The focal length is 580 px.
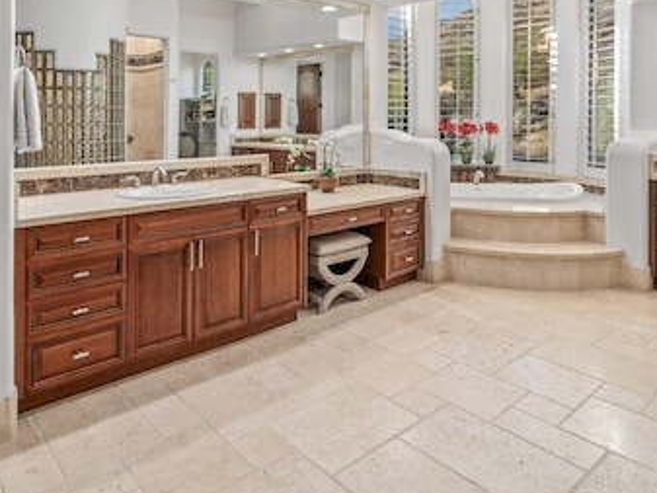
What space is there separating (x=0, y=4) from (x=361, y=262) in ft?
9.19

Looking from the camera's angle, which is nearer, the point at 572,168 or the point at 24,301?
the point at 24,301

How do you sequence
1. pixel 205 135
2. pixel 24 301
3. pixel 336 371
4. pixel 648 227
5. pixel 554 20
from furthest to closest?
pixel 554 20 → pixel 648 227 → pixel 205 135 → pixel 336 371 → pixel 24 301

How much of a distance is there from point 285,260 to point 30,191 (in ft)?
4.97

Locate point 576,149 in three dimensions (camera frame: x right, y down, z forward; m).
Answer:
(2.73, -1.09, 6.32)

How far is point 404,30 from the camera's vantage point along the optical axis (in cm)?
567

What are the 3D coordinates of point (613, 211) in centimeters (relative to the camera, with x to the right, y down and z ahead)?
(231, -30, 470)

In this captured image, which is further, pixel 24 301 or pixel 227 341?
pixel 227 341

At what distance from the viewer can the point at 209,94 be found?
386cm

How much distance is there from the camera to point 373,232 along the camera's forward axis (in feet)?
15.0

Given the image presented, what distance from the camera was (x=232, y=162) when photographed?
13.2 ft

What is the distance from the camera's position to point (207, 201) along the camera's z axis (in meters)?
3.18

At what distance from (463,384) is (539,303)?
1.59m

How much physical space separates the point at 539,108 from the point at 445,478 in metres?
5.35

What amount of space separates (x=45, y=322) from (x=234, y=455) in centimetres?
105

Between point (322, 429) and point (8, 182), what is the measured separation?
1.68 meters

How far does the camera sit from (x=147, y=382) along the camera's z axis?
119 inches

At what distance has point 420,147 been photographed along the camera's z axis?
186 inches

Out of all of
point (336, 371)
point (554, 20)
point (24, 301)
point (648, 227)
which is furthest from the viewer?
point (554, 20)

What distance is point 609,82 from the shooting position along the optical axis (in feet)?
19.5

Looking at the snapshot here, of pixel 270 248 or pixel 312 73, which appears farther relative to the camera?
pixel 312 73

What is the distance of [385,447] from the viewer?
245 cm

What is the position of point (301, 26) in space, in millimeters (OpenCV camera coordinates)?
(-214, -1745, 4416)
